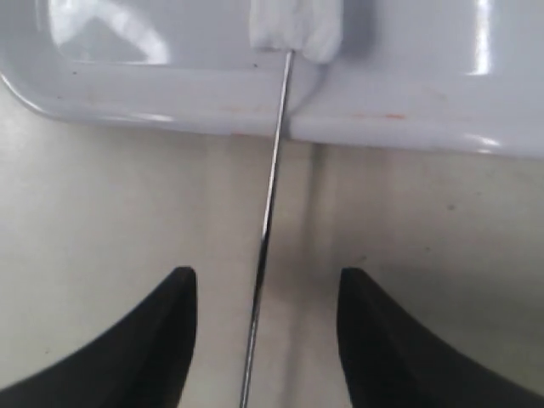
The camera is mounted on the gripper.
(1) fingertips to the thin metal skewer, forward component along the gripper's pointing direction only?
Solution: 0.030 m
